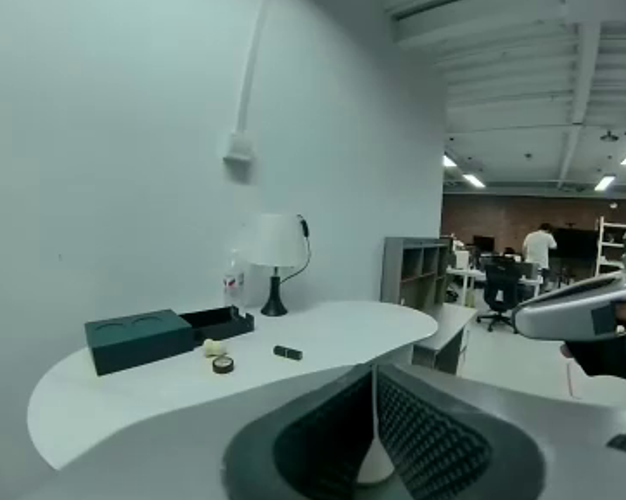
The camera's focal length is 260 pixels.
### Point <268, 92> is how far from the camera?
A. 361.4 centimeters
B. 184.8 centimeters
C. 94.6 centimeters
C

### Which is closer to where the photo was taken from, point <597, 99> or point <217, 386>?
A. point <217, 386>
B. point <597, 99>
A

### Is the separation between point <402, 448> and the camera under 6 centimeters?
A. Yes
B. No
B

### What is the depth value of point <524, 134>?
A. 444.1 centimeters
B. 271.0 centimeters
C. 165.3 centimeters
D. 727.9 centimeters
B

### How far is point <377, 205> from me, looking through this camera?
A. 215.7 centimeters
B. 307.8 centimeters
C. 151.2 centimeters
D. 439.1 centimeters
C

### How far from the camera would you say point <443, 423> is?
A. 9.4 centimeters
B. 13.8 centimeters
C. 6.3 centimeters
C

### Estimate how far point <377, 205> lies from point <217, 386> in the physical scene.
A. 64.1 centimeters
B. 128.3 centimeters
B

